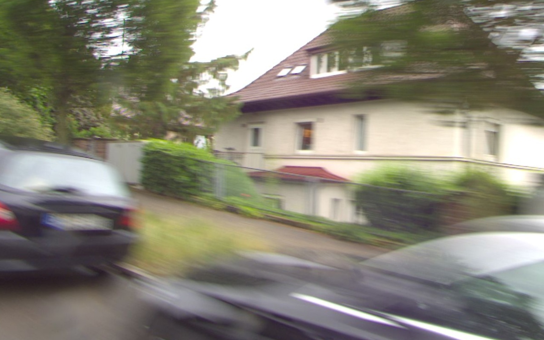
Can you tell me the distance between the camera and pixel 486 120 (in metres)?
4.04

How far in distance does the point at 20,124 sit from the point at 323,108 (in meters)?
9.35

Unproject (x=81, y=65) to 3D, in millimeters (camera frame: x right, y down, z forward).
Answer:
(-3166, -1707, 8206)

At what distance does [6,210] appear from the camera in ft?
14.2

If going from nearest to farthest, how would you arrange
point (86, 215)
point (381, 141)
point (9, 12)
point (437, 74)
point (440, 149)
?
point (437, 74) < point (86, 215) < point (9, 12) < point (440, 149) < point (381, 141)

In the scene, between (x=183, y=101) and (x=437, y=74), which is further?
(x=183, y=101)

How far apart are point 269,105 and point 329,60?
13.6 m

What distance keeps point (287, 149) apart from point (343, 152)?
313 cm

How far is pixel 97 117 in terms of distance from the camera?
26329 millimetres

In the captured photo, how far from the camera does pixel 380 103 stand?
48.1ft

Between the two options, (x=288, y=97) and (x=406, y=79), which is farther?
(x=288, y=97)

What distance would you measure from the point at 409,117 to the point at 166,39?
7.93 m

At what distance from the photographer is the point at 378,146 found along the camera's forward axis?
48.1 ft

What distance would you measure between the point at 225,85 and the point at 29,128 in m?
7.10

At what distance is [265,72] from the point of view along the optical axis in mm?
22786

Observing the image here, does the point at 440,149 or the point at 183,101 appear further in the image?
the point at 183,101

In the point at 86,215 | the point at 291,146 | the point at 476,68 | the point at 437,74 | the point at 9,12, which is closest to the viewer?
the point at 476,68

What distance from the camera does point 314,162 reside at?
55.9ft

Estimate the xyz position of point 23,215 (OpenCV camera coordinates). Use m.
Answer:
(-2.17, 0.39, 4.35)

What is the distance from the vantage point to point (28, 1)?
7.45 meters

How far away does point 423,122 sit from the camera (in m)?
13.3

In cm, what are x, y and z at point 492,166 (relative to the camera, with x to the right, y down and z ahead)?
(209, -4, 404)

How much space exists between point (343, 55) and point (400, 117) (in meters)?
10.0
